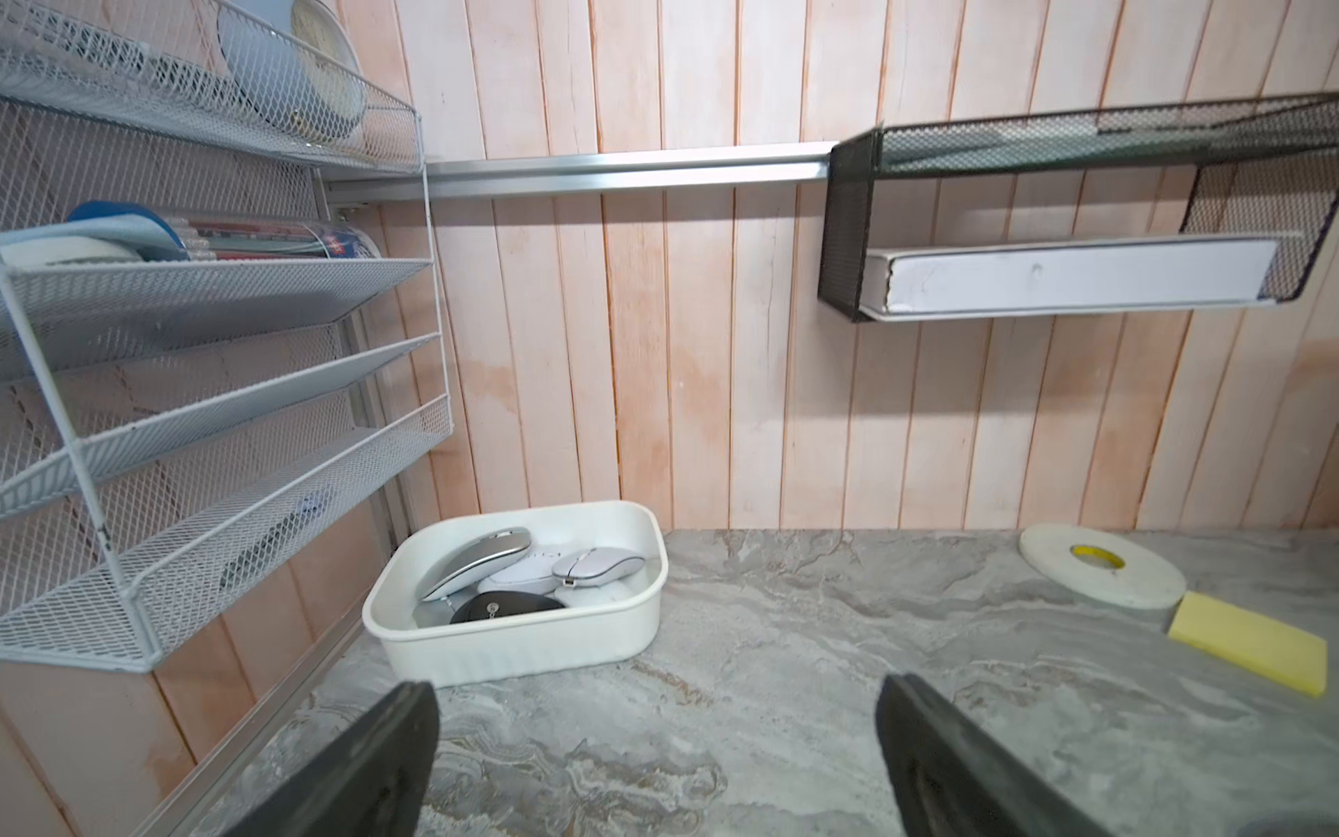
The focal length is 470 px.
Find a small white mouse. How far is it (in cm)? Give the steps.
Position in the image: (593, 568)
Edge pixels: (556, 577), (641, 555)
Size in the image = √((641 - 556)² + (577 - 555)²) = 88 px
Physical size ≈ 8.4 cm
Distance = focal length × physical size / size in the image = 470 × 8.4 / 88 = 44.9 cm
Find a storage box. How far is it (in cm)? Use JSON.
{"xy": [490, 649], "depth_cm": 36.1}
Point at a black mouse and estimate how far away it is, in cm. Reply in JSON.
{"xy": [499, 602], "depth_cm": 39.6}
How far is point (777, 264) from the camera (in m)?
0.499
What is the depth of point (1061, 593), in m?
0.431
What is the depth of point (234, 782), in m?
0.311
